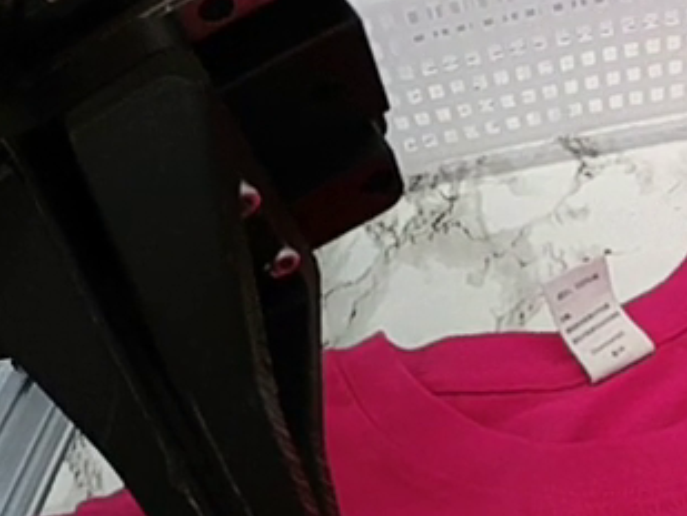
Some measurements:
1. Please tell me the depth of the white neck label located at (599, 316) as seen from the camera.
24.4 centimetres
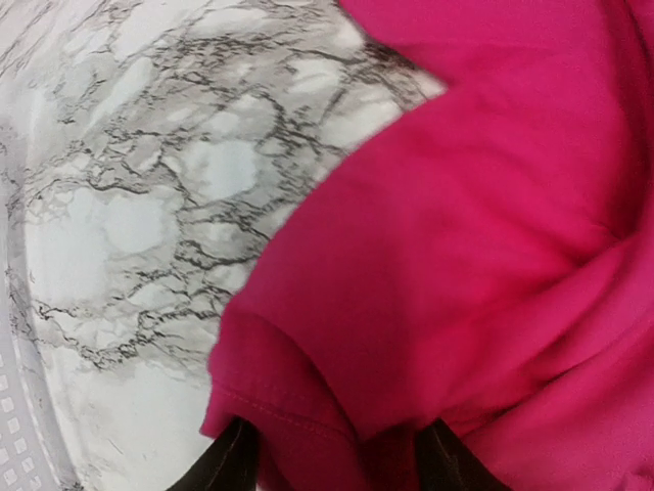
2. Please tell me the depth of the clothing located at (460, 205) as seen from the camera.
9.4 centimetres
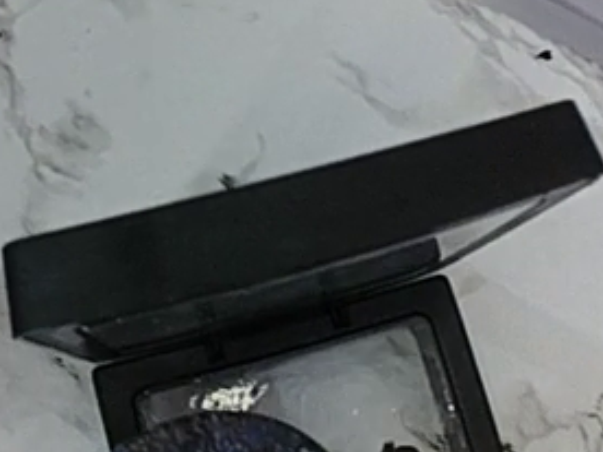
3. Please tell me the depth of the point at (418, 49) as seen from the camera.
17.2 centimetres
